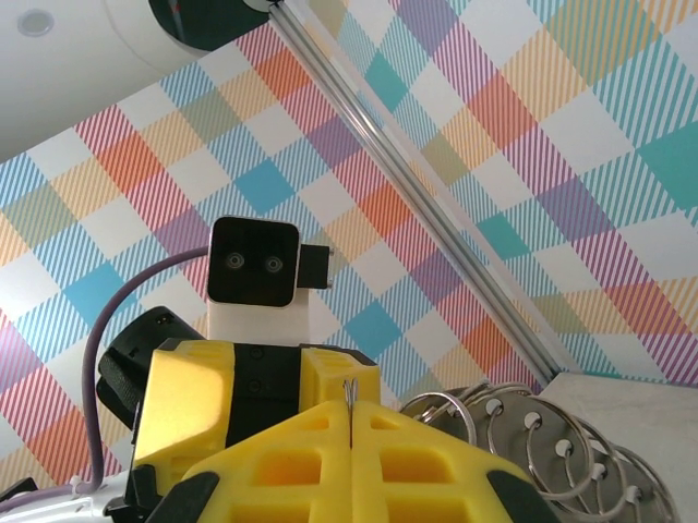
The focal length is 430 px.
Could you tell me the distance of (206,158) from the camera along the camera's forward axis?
0.81 m

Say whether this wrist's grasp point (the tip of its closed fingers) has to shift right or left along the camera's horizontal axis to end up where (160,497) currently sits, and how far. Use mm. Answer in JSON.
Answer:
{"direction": "left", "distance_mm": 54}

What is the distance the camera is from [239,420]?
182mm

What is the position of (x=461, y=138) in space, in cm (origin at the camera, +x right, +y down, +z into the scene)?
(19.4, -20.4, 70.2)

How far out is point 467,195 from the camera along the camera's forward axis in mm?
784

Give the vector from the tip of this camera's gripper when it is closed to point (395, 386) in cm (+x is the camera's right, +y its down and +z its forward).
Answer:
(9.8, 20.3, 73.3)

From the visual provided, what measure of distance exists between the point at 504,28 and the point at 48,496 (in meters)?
0.67

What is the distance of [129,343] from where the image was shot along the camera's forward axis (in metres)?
0.25

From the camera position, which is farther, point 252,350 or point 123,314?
point 123,314

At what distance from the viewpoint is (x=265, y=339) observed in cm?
20.7

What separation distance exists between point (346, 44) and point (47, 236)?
0.63m

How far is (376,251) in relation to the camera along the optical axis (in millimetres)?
862

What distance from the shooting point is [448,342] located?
86.6 cm

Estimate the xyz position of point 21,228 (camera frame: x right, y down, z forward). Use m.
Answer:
(-0.549, -0.059, 0.723)

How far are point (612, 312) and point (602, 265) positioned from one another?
9.2 centimetres

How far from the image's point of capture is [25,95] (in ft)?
6.69

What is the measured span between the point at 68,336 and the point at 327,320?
444 mm

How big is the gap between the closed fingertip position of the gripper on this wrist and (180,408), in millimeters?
53

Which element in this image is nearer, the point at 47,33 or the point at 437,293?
the point at 437,293

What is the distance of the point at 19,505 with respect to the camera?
0.35 meters

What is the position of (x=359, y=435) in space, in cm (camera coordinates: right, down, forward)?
(0.3, 3.0, 7.4)

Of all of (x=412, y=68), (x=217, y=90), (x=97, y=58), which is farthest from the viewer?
(x=97, y=58)

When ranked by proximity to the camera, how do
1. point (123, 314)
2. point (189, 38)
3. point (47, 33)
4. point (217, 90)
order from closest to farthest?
point (123, 314)
point (217, 90)
point (47, 33)
point (189, 38)

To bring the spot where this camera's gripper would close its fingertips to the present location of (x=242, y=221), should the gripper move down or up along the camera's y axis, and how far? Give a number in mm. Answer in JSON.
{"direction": "up", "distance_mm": 55}

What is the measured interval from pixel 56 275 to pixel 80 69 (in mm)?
1909

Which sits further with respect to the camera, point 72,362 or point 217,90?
point 217,90

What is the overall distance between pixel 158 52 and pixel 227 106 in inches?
76.36
